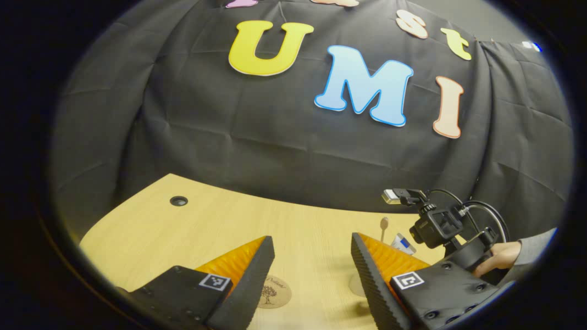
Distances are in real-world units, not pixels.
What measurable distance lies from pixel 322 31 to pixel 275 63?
311mm

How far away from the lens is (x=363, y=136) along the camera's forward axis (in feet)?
2.296

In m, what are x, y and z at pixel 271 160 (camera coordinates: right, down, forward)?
(-0.093, -0.023, 0.748)

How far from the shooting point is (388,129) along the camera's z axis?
68.1 centimetres

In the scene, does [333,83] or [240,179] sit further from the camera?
[240,179]

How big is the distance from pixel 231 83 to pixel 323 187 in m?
0.676

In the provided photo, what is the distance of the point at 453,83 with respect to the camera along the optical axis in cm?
56.2

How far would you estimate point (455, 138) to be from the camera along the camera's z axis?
641 millimetres

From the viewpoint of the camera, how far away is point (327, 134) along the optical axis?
714mm

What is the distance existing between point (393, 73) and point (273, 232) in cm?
88.0

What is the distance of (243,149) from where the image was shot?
0.739 meters

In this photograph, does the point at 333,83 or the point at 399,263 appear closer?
the point at 399,263

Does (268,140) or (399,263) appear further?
(268,140)

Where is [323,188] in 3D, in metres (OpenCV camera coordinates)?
(0.131, 0.120, 0.765)

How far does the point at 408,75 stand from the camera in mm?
606

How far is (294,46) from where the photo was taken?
2.109 feet

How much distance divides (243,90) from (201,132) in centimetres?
28.3

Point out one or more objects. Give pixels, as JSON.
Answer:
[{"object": "coaster", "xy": [273, 291]}]
